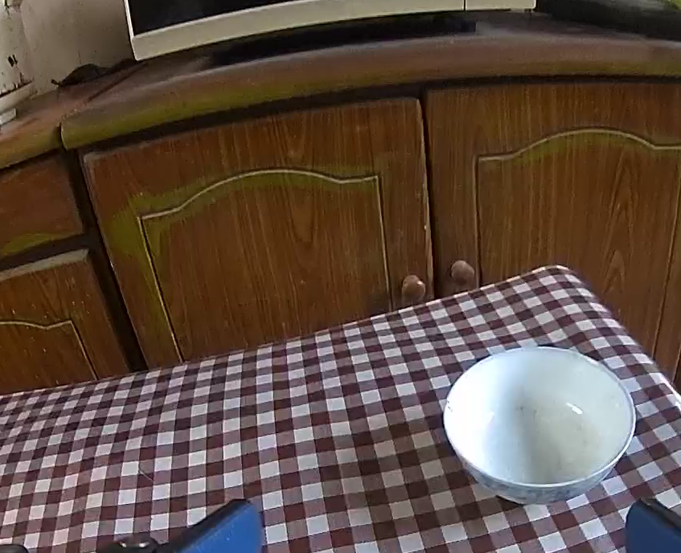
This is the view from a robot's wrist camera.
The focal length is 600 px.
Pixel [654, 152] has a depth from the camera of 653 mm.
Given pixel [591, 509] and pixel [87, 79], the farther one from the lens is pixel [87, 79].
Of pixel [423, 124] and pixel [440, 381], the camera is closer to pixel [440, 381].
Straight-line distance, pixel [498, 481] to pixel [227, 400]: 287 mm.
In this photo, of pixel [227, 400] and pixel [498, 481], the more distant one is pixel [227, 400].
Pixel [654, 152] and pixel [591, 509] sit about 472 mm from each other.
